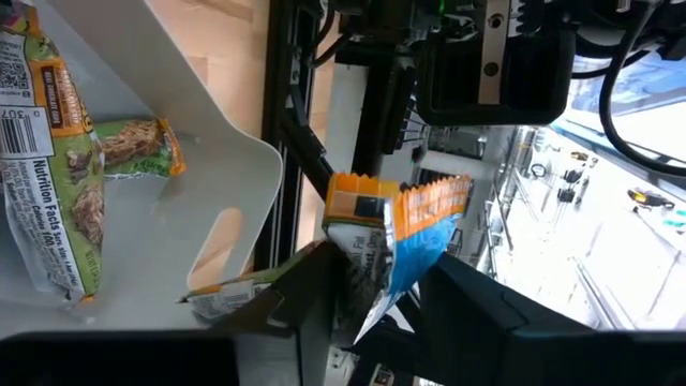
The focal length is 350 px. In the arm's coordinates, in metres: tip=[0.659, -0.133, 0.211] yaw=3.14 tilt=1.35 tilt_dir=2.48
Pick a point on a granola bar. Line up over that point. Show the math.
Granola bar: pixel (397, 241)
Where the gripper would land: (32, 165)
Error right in the image ≈ -0.007 m, ignoring height (the point only appears right of the landing spot because of the viewpoint)
Error up in the image ≈ 0.027 m, ignoring height (the point only appears below the landing spot because of the viewpoint)
Image right, in the arm's axes = (cos(yaw), sin(yaw)) = (cos(3.14), sin(3.14)) = (-1.000, 0.002)
Image up, in the arm's axes = (-sin(yaw), cos(yaw)) = (-0.002, -1.000)
Move = error right * image right + error up * image up = -0.007 * (-1.000, 0.002) + 0.027 * (-0.002, -1.000) = (0.007, -0.027) m
Goal = tip + move = (0.659, -0.133) + (0.007, -0.027) = (0.666, -0.160) m
Distance to move = sqrt(0.007^2 + (-0.027)^2) = 0.028 m
Lined up to begin with (within 0.02 m)? 0.028 >= 0.02, so no
